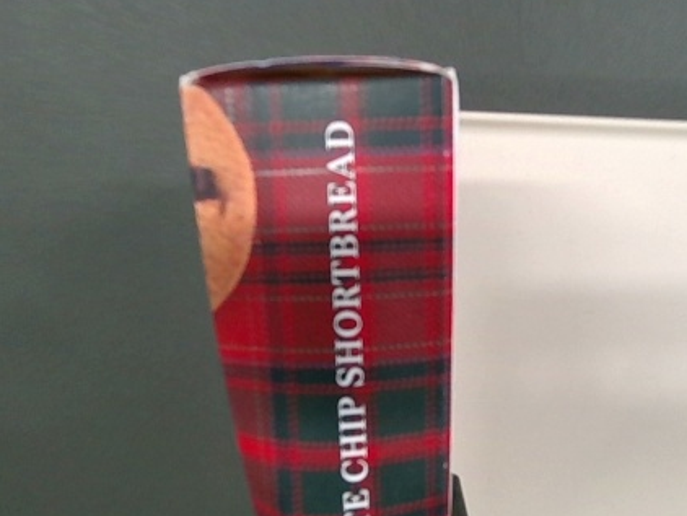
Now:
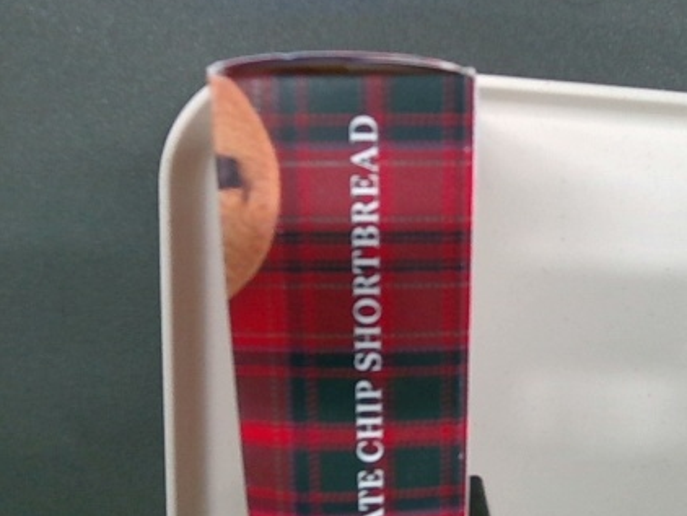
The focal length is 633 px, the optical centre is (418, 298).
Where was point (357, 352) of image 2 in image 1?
moved
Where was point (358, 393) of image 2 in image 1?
moved
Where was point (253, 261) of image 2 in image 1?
moved
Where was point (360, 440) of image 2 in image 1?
moved
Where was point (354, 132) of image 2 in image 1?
moved
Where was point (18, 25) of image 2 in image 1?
hidden
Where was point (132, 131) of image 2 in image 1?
hidden
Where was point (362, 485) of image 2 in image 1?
moved
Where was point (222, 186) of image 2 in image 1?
moved
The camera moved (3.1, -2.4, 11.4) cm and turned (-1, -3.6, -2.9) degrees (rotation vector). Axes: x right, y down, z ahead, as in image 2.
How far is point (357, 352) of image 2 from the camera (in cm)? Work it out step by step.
In image 1: it moved, so can't triangulate
Depth by eye ≈ 10.0 cm
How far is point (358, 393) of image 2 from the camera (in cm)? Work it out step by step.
In image 1: it moved, so can't triangulate
Depth by eye ≈ 10.2 cm
